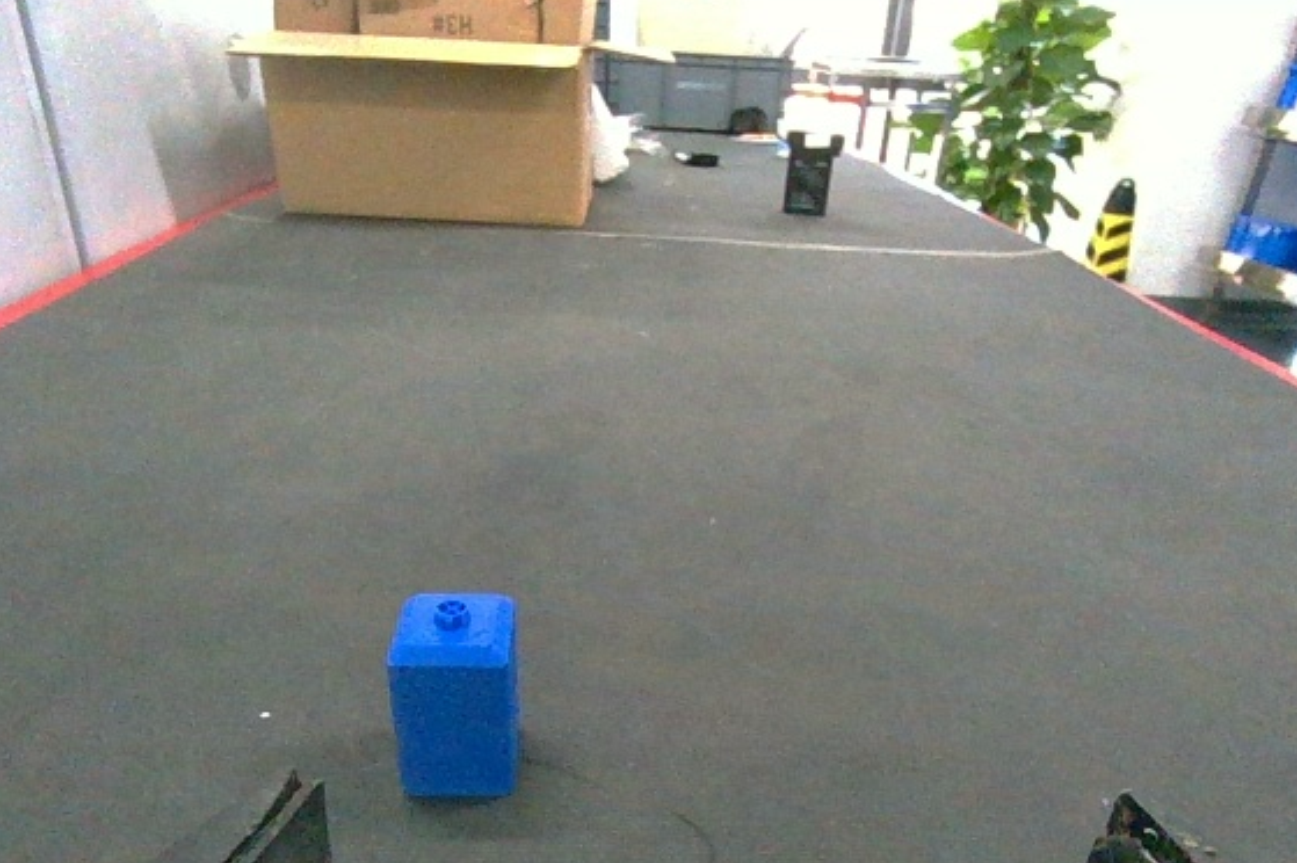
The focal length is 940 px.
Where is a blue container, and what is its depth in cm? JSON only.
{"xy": [451, 653], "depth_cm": 35.2}
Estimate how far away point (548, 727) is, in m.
0.425
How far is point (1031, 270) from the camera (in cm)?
133.0
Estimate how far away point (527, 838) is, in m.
0.368
